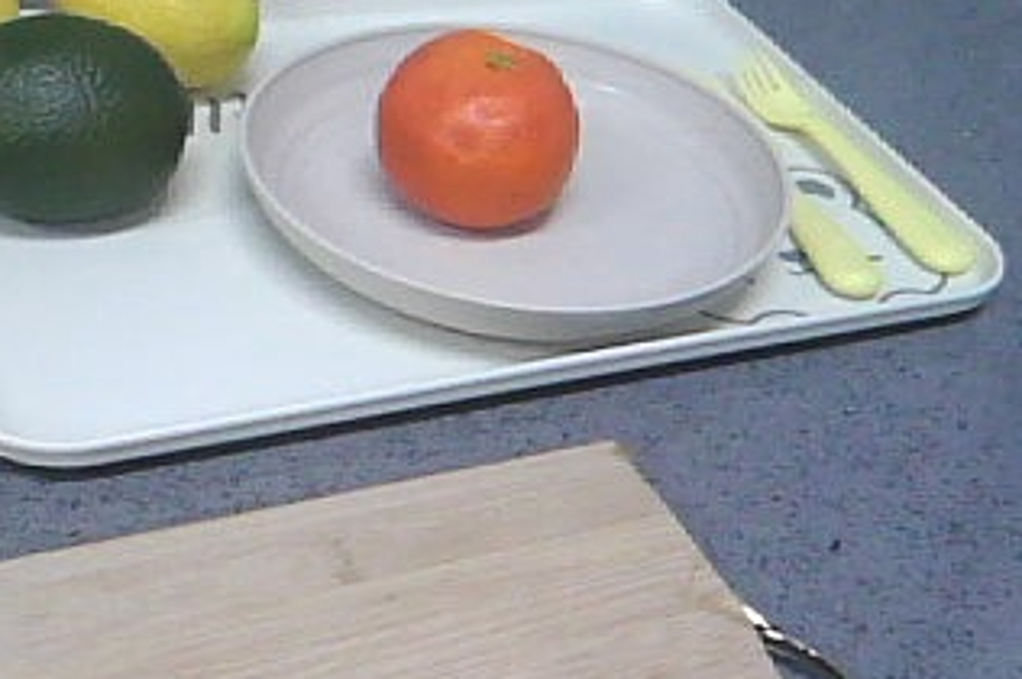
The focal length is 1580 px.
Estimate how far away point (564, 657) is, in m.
0.407
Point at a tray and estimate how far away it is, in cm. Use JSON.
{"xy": [169, 331], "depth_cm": 50.4}
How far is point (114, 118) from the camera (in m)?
0.504
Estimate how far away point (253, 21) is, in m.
0.595
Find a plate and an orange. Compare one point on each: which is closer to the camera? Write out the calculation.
Plate: pixel (664, 218), depth ≈ 59.7 cm
Orange: pixel (480, 127), depth ≈ 52.9 cm
Depths: 52.9 < 59.7
Closer: orange
